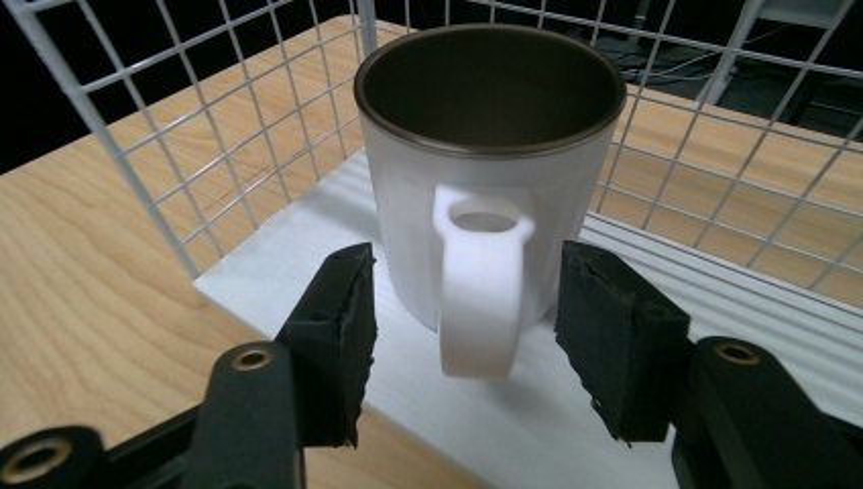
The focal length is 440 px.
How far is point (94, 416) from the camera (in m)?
0.19
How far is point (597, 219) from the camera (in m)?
0.24
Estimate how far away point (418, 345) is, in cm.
19.7
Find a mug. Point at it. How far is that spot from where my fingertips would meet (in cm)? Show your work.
Where the fingertips would meet: at (465, 270), depth ≈ 11.2 cm
Mug: at (489, 98), depth ≈ 19.0 cm
Forward = object depth - fingertip depth = 19.0 - 11.2 = 7.8 cm
Right of the fingertips ≈ 1.6 cm
Down from the fingertips ≈ -6.9 cm
Distance = √(forward² + right² + down²) = √(7.8² + 1.6² + (-6.9)²) = 10.5 cm
